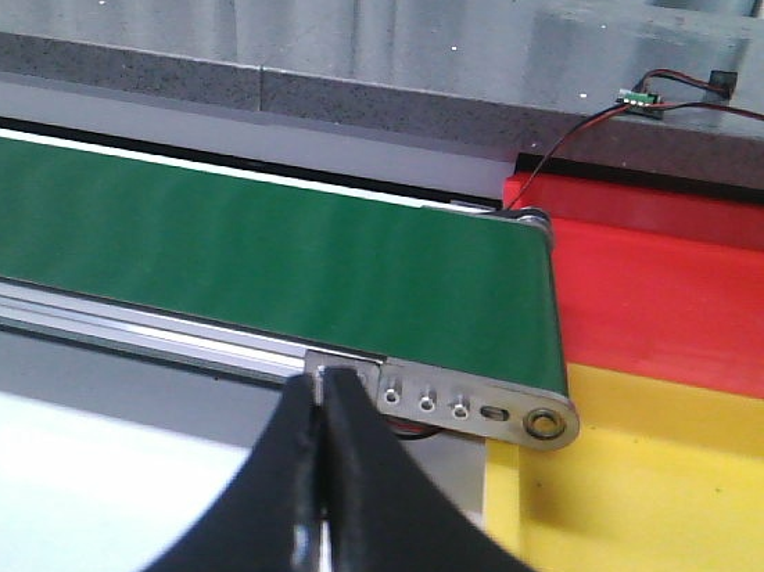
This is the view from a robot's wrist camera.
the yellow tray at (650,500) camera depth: 321 mm
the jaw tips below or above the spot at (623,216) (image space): below
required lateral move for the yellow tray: right
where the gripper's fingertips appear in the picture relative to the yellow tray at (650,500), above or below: above
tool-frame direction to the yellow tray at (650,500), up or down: down
